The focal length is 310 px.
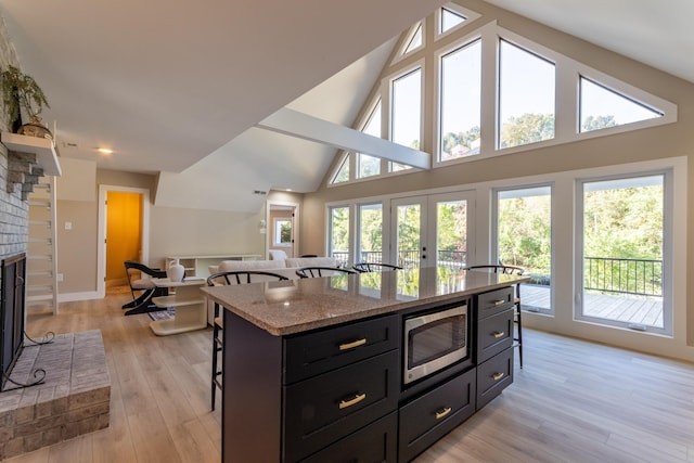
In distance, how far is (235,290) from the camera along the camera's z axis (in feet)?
5.47

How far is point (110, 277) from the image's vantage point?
24.1ft

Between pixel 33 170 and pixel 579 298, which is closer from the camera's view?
pixel 33 170

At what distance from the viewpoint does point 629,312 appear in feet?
11.7

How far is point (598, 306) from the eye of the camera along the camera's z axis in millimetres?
3742

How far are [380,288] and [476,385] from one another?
0.92 meters

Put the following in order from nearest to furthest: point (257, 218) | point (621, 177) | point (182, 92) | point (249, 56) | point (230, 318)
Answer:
1. point (230, 318)
2. point (249, 56)
3. point (182, 92)
4. point (621, 177)
5. point (257, 218)

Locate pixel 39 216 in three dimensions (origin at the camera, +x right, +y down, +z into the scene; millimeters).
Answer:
(-4685, -231, 4738)

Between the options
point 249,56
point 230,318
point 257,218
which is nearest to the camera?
point 230,318

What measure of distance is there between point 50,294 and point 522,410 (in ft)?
19.9

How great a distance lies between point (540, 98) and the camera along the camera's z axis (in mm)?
4219

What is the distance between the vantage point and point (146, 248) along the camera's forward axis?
616 cm

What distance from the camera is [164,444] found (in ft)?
5.73

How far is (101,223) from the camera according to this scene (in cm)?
554

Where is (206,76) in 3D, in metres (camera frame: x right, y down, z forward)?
(-1.02, -1.12, 2.25)

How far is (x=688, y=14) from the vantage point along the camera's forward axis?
7.63 feet

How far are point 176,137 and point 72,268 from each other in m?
3.58

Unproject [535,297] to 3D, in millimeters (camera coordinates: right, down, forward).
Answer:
(2565, 902, 4238)

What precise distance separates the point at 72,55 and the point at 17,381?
210 centimetres

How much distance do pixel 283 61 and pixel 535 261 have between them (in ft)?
13.1

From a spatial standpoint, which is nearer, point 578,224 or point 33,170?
point 33,170

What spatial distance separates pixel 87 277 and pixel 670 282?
26.9ft

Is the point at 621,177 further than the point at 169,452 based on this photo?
Yes
